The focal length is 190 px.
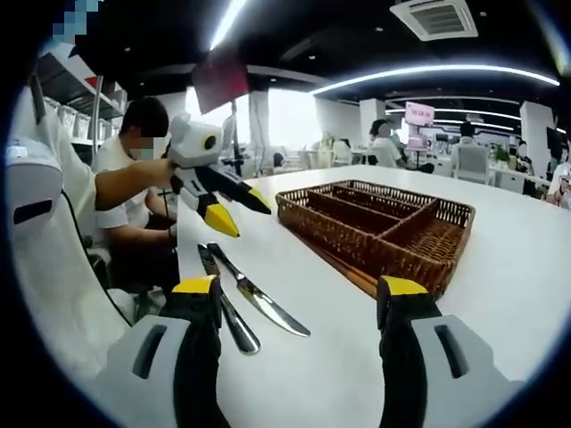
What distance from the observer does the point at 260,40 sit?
98.84 inches

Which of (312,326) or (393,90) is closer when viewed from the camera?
(312,326)

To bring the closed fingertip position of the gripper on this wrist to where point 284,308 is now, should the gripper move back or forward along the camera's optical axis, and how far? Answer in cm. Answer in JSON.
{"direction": "forward", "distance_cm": 3.9}

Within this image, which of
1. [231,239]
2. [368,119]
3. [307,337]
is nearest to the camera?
[307,337]

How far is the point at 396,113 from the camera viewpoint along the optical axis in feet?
15.610

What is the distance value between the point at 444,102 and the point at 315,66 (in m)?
3.621

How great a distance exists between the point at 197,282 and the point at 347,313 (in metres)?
0.139

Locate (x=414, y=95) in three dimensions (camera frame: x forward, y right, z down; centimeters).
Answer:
(380.2, 320.4, -277.6)

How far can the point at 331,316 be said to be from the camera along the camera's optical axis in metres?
0.152

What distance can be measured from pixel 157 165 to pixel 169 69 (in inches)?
162.90

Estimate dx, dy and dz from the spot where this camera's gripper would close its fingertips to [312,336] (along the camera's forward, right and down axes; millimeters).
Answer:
(4, 4, 64)

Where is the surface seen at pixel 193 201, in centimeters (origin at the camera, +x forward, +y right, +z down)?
(23.1, -13.8, 0.3)

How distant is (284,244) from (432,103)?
578.9cm

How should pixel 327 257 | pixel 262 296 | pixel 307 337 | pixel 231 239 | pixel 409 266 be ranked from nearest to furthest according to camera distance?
pixel 307 337
pixel 409 266
pixel 262 296
pixel 327 257
pixel 231 239

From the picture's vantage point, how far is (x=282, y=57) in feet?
10.453

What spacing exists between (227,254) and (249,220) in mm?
138

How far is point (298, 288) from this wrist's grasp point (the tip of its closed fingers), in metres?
0.084

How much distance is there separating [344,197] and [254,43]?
3.688 m

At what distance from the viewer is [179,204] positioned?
54.6 centimetres

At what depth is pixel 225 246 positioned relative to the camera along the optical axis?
293mm

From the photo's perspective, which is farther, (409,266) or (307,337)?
(409,266)

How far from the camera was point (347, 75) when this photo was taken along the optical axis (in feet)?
12.530

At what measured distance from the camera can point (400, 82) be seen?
3569 millimetres

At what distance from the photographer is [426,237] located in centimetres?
26.1

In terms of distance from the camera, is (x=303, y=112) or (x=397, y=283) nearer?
(x=397, y=283)

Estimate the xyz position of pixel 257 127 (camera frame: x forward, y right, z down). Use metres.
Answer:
(4.178, -0.891, -1.688)

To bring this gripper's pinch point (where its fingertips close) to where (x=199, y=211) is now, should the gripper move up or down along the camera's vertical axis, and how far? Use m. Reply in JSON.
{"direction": "up", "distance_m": 0.038}
